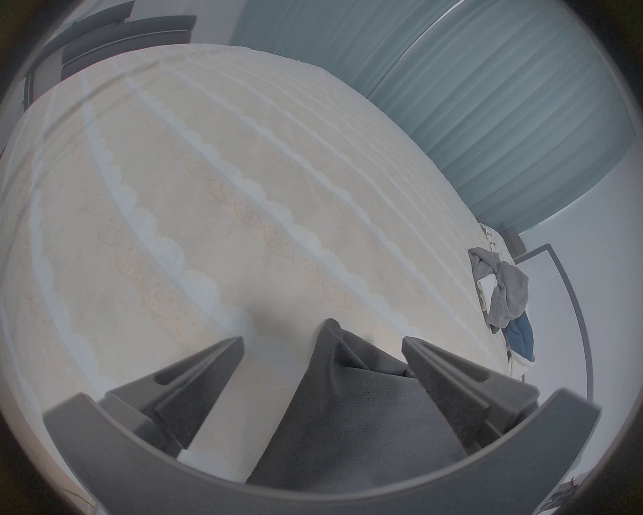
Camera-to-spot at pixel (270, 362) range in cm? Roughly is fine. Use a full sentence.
The range from the camera to the spot at pixel (270, 362) is 9 centimetres.
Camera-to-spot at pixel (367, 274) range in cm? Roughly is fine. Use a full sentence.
In this image, the depth of the spot at pixel (367, 274) is roughly 15 centimetres.
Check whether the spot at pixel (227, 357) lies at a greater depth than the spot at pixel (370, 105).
No.
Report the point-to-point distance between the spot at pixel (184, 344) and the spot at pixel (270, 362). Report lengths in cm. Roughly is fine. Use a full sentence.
Between the spot at pixel (184, 344) and the spot at pixel (270, 362), the distance is 5 centimetres.
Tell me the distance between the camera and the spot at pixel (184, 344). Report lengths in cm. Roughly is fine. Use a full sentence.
In this image, the depth of the spot at pixel (184, 344) is roughly 7 centimetres.
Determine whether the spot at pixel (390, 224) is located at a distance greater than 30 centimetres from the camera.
No.
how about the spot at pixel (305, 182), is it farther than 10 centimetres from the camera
Yes.
